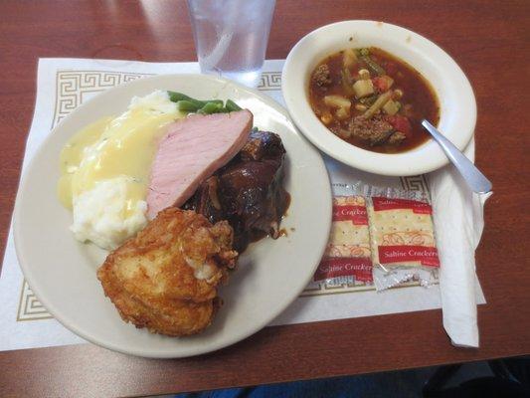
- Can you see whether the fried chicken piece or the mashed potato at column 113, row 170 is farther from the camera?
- Probably the mashed potato.
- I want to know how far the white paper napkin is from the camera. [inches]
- 20.5 inches from the camera.
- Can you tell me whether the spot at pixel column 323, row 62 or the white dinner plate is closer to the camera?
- The white dinner plate is in front.
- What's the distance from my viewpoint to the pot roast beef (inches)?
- 19.6 inches.
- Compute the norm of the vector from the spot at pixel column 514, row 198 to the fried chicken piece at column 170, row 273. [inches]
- My estimate is 14.2 inches.
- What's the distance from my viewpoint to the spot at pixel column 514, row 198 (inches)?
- The camera is 22.9 inches from the spot at pixel column 514, row 198.
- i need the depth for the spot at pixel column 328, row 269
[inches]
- 20.6 inches.
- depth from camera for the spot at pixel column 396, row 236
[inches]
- Roughly 21.3 inches.
